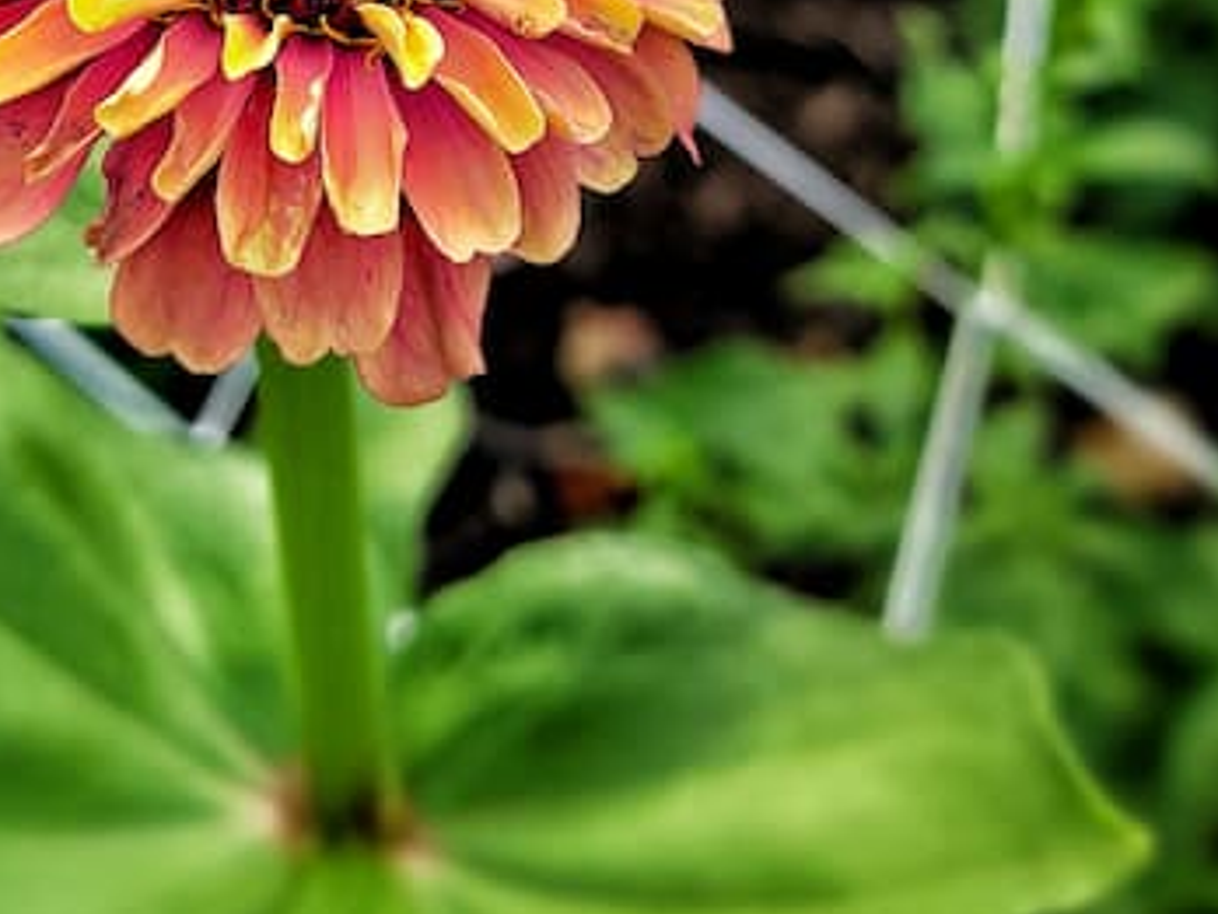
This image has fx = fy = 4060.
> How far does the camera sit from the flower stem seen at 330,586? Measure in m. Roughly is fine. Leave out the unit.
0.32
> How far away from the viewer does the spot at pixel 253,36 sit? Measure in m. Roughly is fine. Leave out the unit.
0.25
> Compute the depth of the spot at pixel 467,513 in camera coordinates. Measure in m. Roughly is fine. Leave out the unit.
0.34
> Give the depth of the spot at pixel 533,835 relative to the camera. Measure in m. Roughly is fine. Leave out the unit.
0.35
